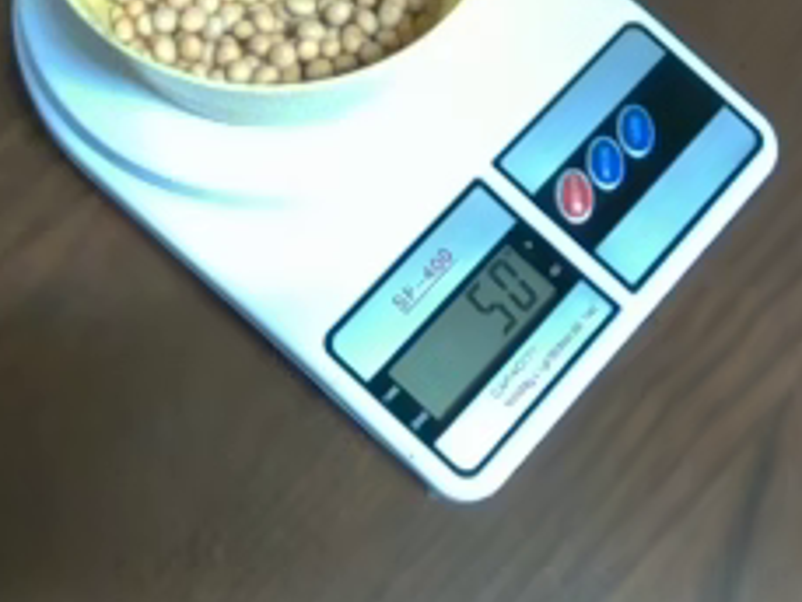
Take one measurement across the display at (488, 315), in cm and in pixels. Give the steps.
Actual size ≈ 4.9 cm
Edge pixels: (414, 394), (532, 270)
Apparent size = sqrt((532 - 414)^2 + (394 - 270)^2) = 171 px
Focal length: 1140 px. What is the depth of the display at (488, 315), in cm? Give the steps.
Distance from the camera = focal length * actual size / apparent size = 1140 * 4.9 / 171 = 32.7 cm
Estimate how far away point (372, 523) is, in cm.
31.3
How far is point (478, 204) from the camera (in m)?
0.323
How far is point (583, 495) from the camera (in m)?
0.318
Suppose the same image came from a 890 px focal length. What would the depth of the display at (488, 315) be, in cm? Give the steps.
Distance from the camera = focal length * actual size / apparent size = 890 * 4.9 / 171 = 25.5 cm
